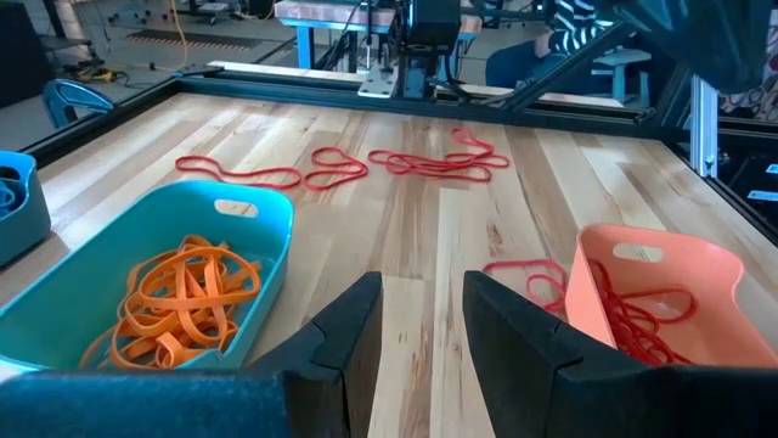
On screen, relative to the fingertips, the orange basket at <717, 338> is lower.
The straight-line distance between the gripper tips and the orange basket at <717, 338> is 25 centimeters.
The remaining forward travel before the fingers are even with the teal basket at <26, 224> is 17 centimeters.
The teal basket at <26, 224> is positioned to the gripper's left.
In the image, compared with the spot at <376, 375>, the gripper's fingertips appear higher.
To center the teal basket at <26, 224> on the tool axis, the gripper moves 28 centimeters to the left and 4 centimeters down.
